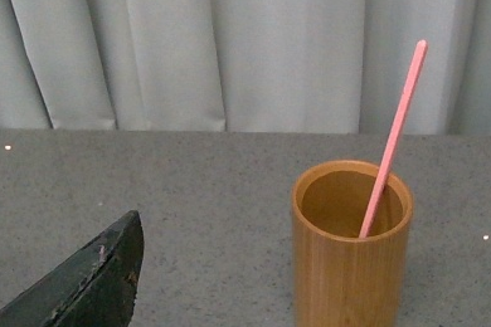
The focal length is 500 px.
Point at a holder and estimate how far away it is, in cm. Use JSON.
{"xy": [350, 273], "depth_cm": 32.1}
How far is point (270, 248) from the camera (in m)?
0.470
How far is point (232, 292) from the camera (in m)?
0.428
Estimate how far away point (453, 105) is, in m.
0.664
